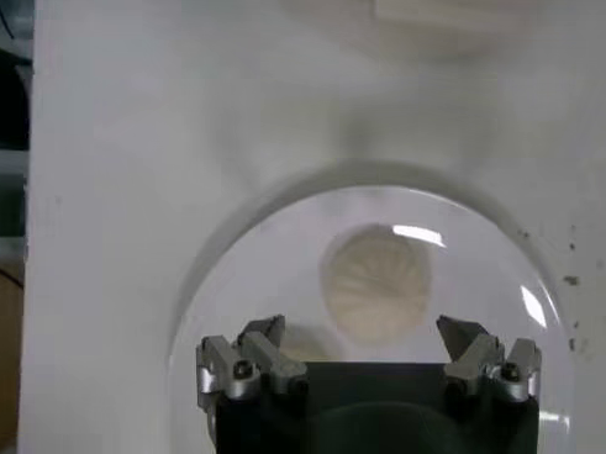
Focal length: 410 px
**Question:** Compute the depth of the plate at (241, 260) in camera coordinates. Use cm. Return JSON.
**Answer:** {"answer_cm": 30.7}

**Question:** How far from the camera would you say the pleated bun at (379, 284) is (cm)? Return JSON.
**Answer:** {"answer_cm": 32.3}

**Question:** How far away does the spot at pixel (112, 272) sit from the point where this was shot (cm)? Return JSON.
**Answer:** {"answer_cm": 32.8}

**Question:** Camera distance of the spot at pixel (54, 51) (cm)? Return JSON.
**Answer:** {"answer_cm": 33.5}

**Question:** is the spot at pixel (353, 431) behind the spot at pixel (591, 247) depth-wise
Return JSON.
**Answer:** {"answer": false}

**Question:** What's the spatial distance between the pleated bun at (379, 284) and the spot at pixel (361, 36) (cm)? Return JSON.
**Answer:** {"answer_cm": 20.8}

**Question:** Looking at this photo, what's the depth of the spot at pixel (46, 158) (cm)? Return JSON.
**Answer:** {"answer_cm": 33.2}

